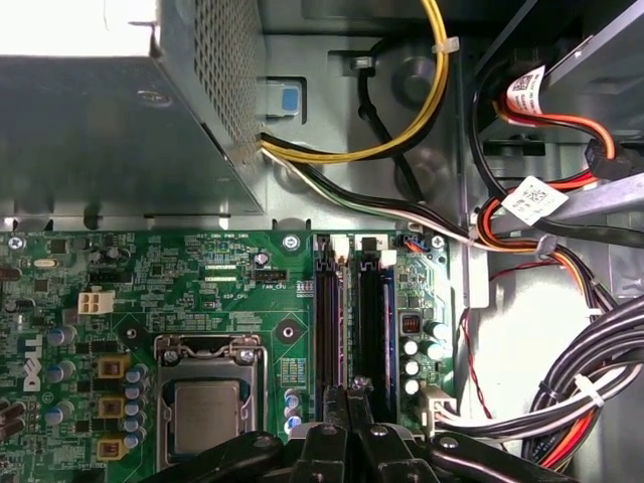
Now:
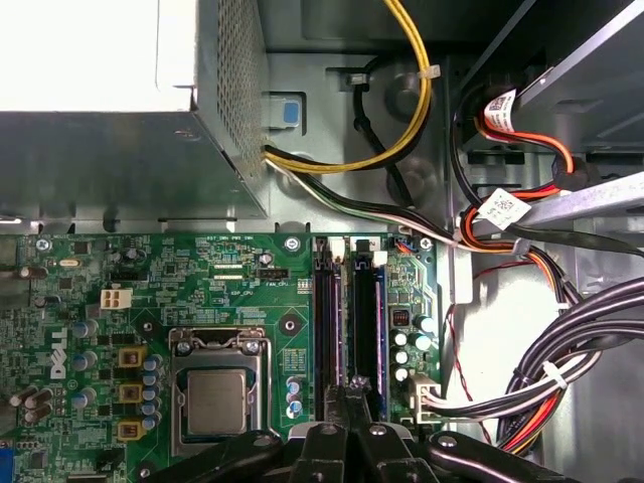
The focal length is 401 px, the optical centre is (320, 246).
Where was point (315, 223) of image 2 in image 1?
[316, 220]
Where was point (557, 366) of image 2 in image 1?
[592, 381]
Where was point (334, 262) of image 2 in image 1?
[337, 262]
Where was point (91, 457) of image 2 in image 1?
[67, 478]
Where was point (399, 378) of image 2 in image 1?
[410, 391]
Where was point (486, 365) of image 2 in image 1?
[503, 376]
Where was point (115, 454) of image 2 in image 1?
[94, 475]
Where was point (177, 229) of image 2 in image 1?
[165, 227]
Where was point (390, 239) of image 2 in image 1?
[399, 237]
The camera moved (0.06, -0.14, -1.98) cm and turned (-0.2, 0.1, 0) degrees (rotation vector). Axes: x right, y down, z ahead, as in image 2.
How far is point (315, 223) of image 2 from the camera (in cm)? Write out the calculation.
Same point in image 1: (316, 220)
Lens distortion: small
Corrected for the turn = (316, 220) rotated by (0.2, -0.1, 0) degrees = (315, 219)
Shift in y = 219 - 223 = -4 px, too small to triangulate
Estimated depth: about 22.6 cm
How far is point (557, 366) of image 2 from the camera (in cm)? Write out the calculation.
Same point in image 1: (592, 381)
Lens distortion: small
Corrected for the turn = (592, 381) rotated by (0.2, -0.1, 0) degrees = (591, 379)
Shift in x = 591 - 557 = 34 px
Pixels from centre = 591 - 320 = 271 px
Depth = (focal length * move right - pixels from centre * move ahead) / shift = (401 * 0.06 - 271 * (-1.98)) / 34 = (24.06 - (-536.58)) / 34 = 560.64 / 34 = 16.5 cm
